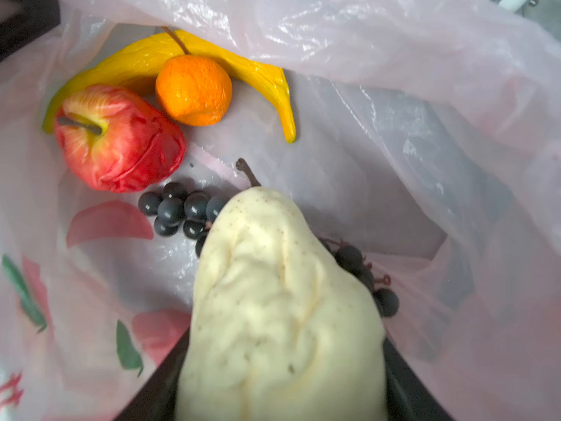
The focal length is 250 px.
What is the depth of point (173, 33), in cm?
17.5
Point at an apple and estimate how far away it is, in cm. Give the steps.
Location: (121, 143)
Opposite edges: (83, 180), (147, 102)
Size in the image = √((147 − 83)² + (180 − 102)²) = 101 px
True size ≈ 5.8 cm
Depth = focal length × true size / size in the image = 250 × 5.8 / 101 = 14.4 cm
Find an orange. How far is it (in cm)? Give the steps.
Location: (194, 82)
Opposite edges: (155, 85), (231, 95)
Size in the image = √((231 − 155)² + (95 − 85)²) = 77 px
True size ≈ 5.0 cm
Depth = focal length × true size / size in the image = 250 × 5.0 / 77 = 16.2 cm
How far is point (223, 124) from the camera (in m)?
0.21
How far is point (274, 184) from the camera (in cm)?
21.2
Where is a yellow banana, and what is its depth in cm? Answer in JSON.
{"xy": [131, 69], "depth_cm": 18.0}
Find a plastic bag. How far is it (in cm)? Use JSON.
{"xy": [98, 276], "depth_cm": 18.6}
